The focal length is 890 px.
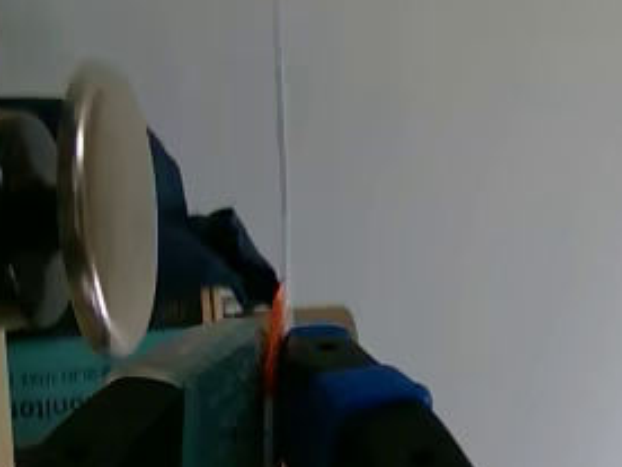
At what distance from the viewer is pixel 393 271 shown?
1.092m

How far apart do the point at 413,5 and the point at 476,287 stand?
1.231ft

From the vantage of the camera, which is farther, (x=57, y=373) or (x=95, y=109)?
(x=57, y=373)

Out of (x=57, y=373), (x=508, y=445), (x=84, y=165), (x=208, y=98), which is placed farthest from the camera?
(x=508, y=445)

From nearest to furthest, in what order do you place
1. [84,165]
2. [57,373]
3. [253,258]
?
1. [84,165]
2. [57,373]
3. [253,258]

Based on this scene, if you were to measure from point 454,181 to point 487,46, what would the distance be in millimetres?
164

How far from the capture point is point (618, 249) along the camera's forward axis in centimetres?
107.6

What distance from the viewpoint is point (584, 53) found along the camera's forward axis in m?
0.929

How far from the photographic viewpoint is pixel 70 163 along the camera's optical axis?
0.424 feet

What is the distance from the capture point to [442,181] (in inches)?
40.11

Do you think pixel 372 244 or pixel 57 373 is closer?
pixel 57 373

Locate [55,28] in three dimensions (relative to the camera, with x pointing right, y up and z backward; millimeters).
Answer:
(-254, 202, -917)

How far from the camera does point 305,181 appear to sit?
1.018 metres

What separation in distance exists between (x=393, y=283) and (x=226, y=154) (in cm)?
26.8

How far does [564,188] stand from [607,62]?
157 mm

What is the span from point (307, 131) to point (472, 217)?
224mm

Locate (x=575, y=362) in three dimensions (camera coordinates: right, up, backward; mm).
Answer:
(365, -177, -1189)

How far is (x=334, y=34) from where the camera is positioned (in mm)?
918

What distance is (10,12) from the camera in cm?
90.8

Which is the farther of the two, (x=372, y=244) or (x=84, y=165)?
(x=372, y=244)

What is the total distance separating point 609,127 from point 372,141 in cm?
26.3

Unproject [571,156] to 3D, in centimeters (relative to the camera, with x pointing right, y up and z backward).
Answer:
(29.5, 8.6, -99.9)

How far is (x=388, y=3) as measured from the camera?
90.0cm
